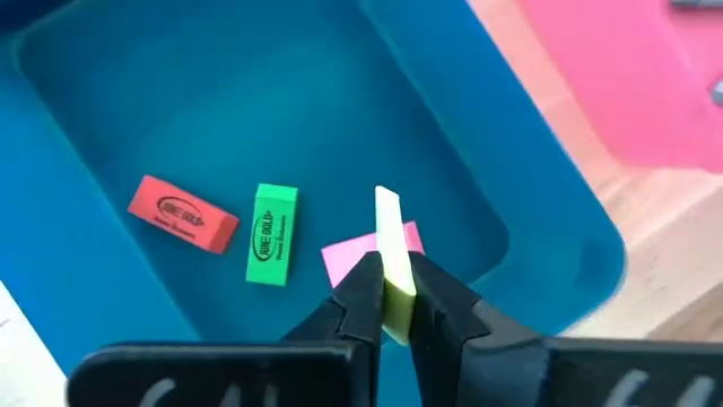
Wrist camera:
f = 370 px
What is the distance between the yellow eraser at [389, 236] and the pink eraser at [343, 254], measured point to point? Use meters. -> 0.080 m.
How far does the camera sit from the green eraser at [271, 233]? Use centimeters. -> 18.2 cm.
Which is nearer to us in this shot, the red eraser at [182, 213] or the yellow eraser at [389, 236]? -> The yellow eraser.
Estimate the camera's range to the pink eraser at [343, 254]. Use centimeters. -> 18.4 cm.
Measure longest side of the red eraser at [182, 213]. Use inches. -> 2.0 in.
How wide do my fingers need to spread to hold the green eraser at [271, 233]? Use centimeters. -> 2.0 cm.
